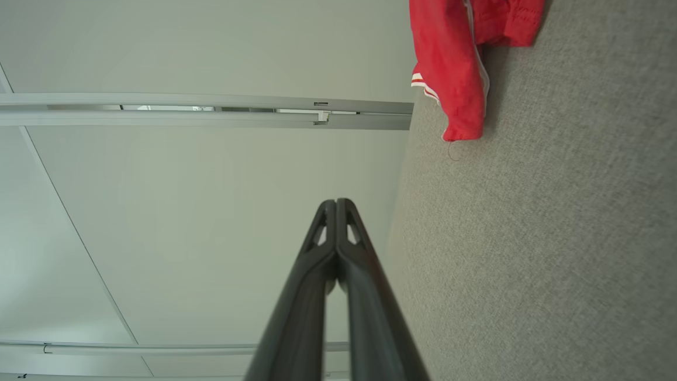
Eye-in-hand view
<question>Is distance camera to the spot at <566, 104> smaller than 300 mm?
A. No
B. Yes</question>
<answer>B</answer>
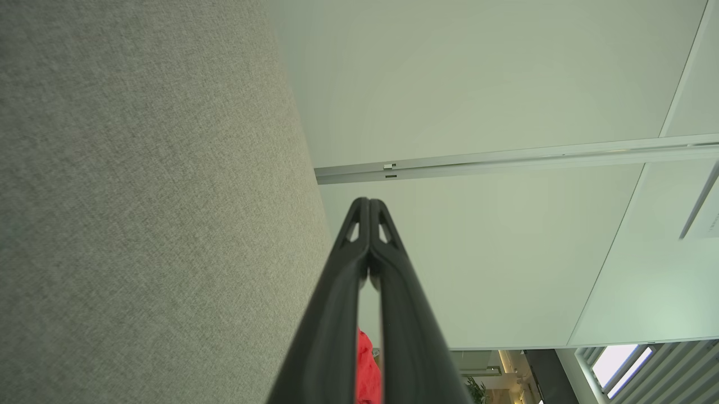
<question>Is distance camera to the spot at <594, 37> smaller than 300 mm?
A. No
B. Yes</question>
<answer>A</answer>
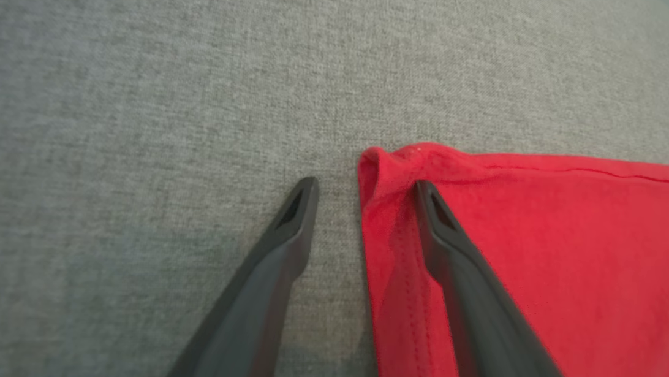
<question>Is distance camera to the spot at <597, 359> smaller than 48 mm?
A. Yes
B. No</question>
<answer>B</answer>
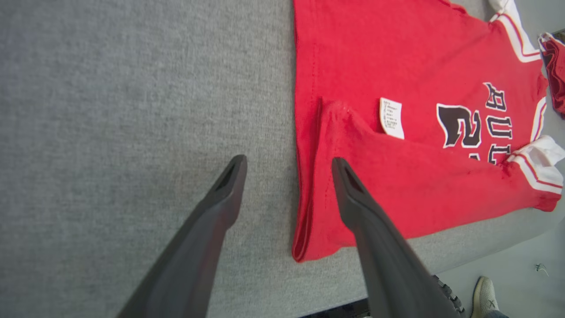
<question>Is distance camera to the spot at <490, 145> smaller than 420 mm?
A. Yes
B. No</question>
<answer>A</answer>
